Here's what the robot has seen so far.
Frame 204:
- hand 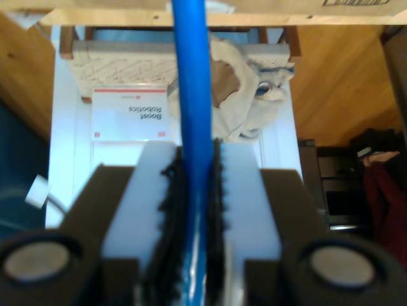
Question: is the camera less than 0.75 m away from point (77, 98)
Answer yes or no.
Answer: No

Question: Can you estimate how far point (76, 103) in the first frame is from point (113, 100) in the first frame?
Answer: Approx. 0.18 m

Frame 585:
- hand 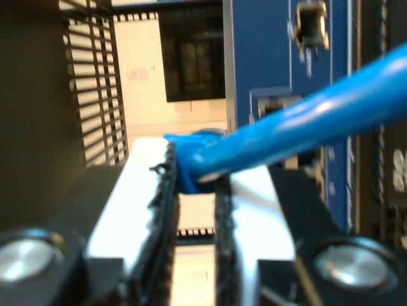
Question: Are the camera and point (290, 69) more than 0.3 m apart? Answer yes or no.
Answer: No

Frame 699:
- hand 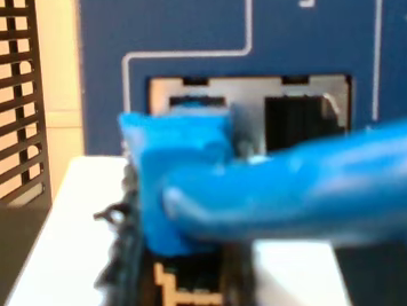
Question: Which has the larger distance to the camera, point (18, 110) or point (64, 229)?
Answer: Point (18, 110)

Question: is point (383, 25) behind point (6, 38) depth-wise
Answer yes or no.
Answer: No

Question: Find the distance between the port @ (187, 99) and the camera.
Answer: Approx. 0.10 m

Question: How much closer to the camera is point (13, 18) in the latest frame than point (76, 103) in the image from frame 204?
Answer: 1.22 m

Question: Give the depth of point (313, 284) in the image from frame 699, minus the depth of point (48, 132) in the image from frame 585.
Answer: -0.27 m

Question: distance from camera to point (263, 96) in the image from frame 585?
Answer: Approx. 0.16 m

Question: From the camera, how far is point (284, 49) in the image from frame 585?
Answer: Approx. 0.16 m

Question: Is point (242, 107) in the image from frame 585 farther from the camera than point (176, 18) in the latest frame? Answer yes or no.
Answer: Yes

